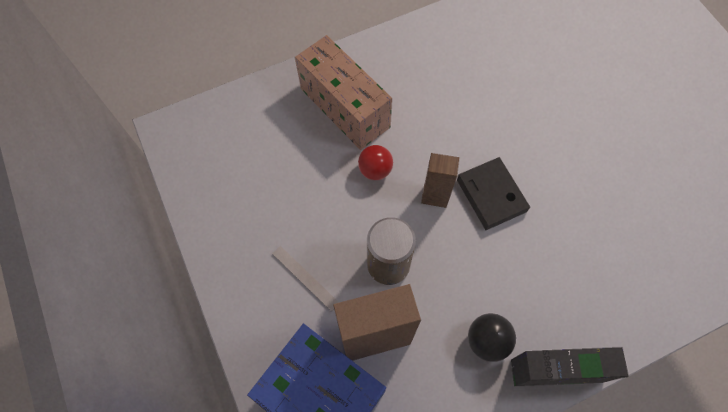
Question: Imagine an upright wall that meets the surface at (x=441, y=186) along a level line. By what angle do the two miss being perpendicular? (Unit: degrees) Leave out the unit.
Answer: 90

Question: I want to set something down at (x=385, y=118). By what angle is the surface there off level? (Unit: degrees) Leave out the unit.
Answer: 90

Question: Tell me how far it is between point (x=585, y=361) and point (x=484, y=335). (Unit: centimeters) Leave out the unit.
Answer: 13.0

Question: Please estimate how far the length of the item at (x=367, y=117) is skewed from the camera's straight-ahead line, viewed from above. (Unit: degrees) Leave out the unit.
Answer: 40

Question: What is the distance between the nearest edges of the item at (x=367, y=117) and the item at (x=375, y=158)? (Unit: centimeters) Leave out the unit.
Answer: 1.6

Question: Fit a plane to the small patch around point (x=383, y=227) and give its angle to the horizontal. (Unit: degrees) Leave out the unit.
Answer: 1

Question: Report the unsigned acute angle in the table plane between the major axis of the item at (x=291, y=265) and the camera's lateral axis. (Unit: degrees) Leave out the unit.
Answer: 44

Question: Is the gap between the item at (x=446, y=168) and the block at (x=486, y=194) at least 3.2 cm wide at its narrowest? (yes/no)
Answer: No.

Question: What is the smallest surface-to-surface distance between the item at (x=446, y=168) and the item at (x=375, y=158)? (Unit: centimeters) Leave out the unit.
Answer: 5.6

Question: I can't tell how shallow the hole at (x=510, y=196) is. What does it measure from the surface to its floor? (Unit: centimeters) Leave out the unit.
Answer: 1.8

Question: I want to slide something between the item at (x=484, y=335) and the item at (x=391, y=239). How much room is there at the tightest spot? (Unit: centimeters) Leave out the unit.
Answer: 11.8

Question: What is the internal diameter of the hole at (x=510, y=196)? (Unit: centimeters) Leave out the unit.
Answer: 1.5

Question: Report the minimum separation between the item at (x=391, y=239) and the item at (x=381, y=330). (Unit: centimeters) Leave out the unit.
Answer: 4.7

